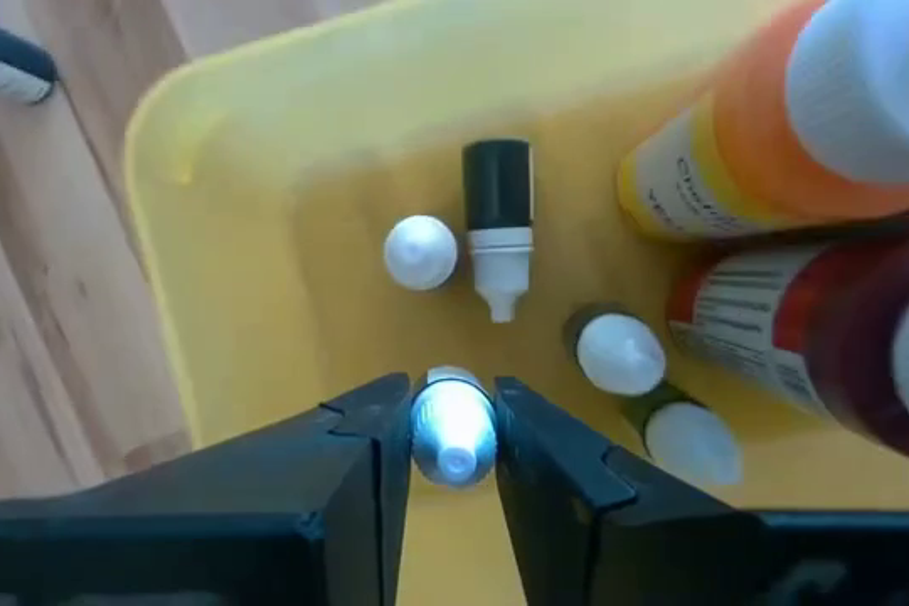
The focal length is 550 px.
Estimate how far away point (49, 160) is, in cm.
18.3
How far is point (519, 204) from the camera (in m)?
0.144
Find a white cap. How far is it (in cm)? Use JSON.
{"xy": [421, 243], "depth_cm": 13.0}
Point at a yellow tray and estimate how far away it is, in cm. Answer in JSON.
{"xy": [298, 135], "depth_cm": 17.0}
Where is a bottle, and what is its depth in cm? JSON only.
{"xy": [795, 150], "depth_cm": 7.7}
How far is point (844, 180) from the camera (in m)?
0.075
